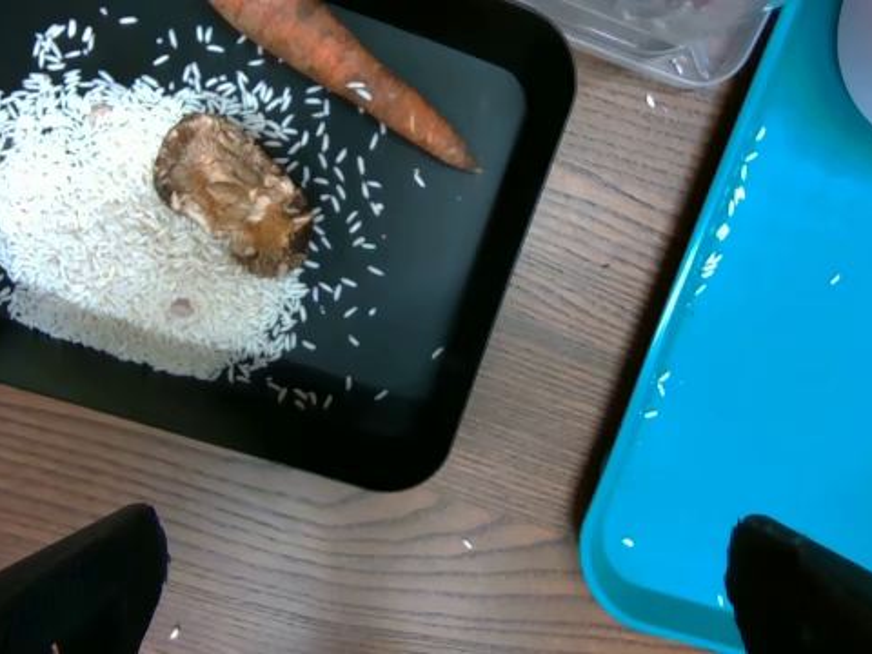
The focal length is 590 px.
**Question:** How far apart are the fingertips and the carrot at pixel [295, 28] in cm? Return JSON.
**Answer:** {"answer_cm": 20}

**Question:** Left or right: which way must the jaws travel to line up with the teal tray at pixel [829, 409]? Return JSON.
**Answer:** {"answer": "right"}

**Question:** In the approach direction, what's the distance between the fingertips and the black tray at pixel [476, 51] in cm? Return JSON.
**Answer:** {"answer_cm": 19}

**Question:** How much further along its pointing direction must the tool tip go to reach the level of the teal tray at pixel [829, 409] in cm? Return JSON.
**Answer:** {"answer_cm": 17}

**Question:** what in-plane offset gets the end effector aligned with the black tray at pixel [476, 51] in the wrist cam view
[cm] Return JSON. Count right and down as positive.
**Answer:** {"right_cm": 1, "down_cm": -7}

